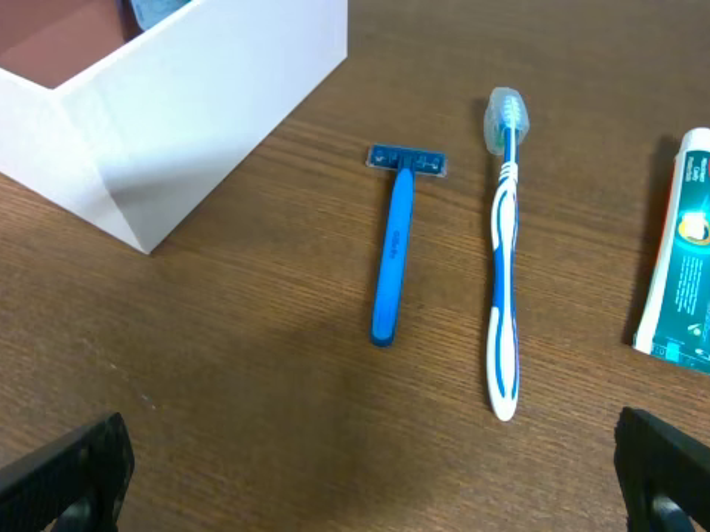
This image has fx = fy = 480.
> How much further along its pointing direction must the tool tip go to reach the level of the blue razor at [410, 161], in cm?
18.8
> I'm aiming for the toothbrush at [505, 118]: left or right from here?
right
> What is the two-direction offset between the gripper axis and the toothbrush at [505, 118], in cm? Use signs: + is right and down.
(7.8, -3.5)
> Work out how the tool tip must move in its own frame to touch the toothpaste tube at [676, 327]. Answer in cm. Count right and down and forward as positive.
(13.8, 4.1, 10.8)
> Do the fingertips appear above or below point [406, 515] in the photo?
above
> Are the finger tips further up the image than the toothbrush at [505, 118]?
nope
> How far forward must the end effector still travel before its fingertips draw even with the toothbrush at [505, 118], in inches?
7.9
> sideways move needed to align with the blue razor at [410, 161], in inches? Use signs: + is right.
1.0
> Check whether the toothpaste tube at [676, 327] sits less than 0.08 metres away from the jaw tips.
nope
